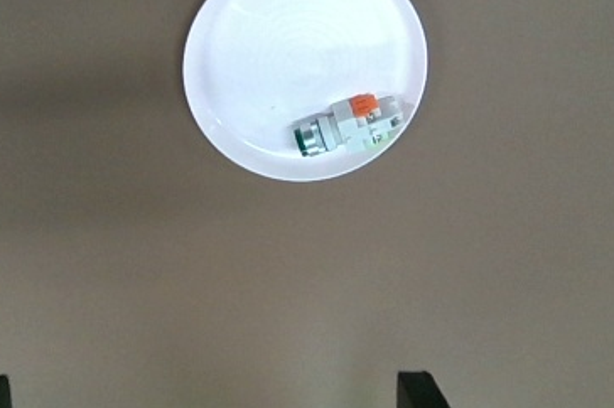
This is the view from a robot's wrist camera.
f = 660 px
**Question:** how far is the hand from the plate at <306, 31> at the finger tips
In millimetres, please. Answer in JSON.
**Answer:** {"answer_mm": 367}

